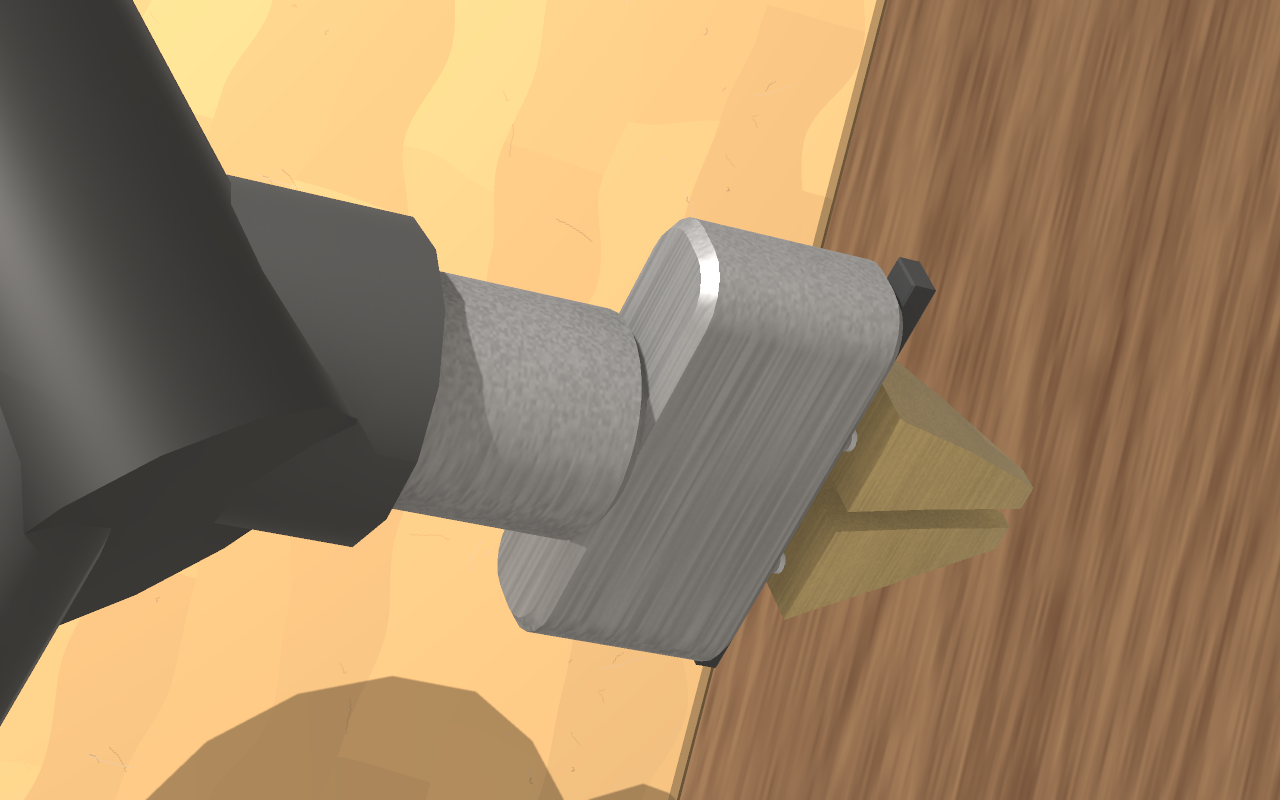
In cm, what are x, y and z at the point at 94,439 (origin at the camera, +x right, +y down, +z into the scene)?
(-9.6, 0.7, 62.7)

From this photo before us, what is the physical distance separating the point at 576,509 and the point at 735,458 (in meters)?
0.037

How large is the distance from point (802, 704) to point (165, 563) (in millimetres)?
1071

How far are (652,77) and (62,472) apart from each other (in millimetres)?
306

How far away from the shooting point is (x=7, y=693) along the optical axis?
24.78 inches

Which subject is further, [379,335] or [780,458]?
[780,458]

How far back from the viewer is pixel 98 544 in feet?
2.131

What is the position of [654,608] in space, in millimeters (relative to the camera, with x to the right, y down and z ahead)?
(3, 44, 749)

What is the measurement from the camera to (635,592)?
2.443ft

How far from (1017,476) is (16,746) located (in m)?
0.257

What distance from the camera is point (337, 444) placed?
674 mm

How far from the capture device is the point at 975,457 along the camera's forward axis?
0.757m

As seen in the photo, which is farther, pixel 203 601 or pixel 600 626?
pixel 203 601

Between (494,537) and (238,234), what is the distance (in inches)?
8.67

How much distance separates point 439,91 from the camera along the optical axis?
897 millimetres

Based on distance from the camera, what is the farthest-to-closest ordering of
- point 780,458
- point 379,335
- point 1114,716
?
point 1114,716
point 780,458
point 379,335

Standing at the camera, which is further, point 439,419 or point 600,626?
point 600,626

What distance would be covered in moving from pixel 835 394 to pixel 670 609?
0.062 meters

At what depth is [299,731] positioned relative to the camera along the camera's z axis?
85.9 cm

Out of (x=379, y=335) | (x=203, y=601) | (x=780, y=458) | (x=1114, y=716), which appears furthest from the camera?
(x=1114, y=716)

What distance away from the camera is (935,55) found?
1826 millimetres

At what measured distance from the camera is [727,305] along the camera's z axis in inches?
27.76

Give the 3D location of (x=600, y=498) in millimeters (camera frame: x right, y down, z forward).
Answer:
(-8, 20, 713)
